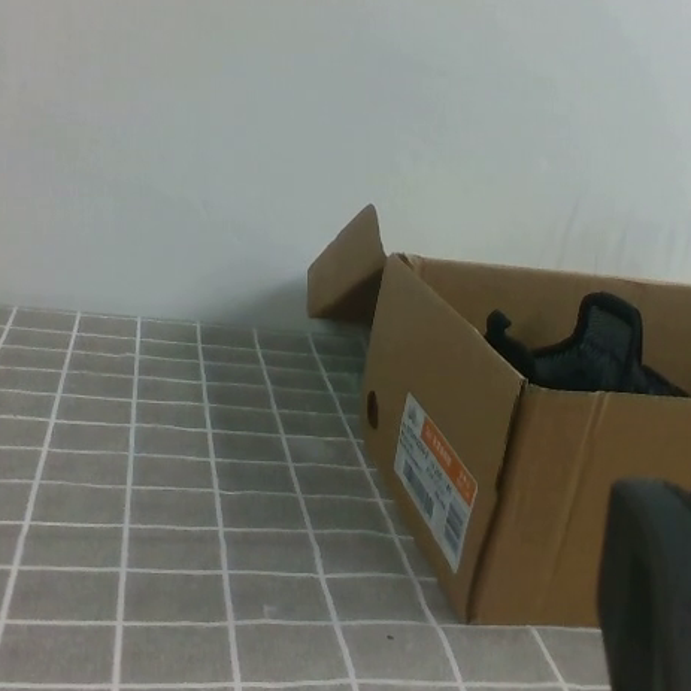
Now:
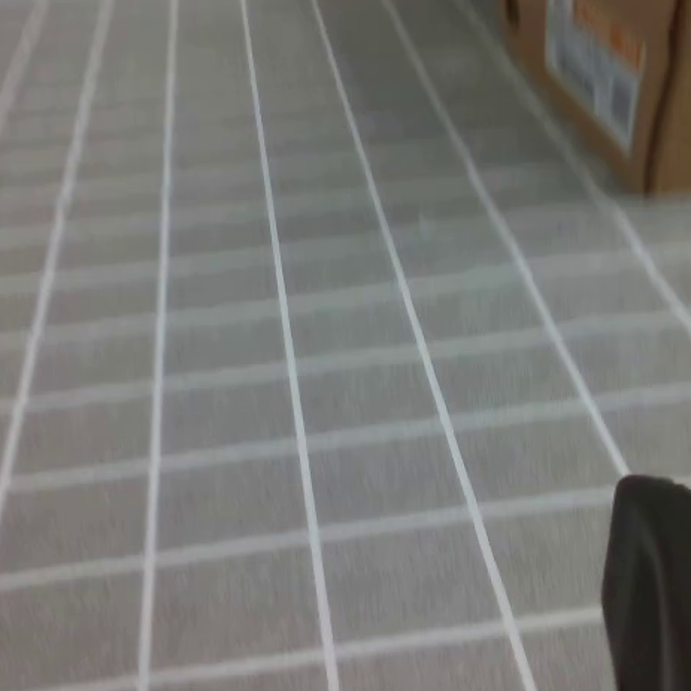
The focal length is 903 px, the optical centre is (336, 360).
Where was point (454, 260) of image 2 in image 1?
[290, 660]
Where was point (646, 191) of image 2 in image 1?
[469, 619]
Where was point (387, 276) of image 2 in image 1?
[223, 669]
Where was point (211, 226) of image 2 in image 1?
[60, 584]
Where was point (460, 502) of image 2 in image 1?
out of view
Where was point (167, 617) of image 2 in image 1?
out of view
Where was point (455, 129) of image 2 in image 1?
[309, 519]
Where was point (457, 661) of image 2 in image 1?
out of view
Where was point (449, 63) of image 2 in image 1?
[313, 451]
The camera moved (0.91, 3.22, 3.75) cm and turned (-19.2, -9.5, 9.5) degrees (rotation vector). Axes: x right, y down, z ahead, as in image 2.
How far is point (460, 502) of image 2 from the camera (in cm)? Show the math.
Match in image 1: out of view, so can't triangulate
Depth ≈ 28.1 cm
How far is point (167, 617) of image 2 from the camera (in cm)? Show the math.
Match in image 1: out of view, so can't triangulate
Depth ≈ 25.7 cm
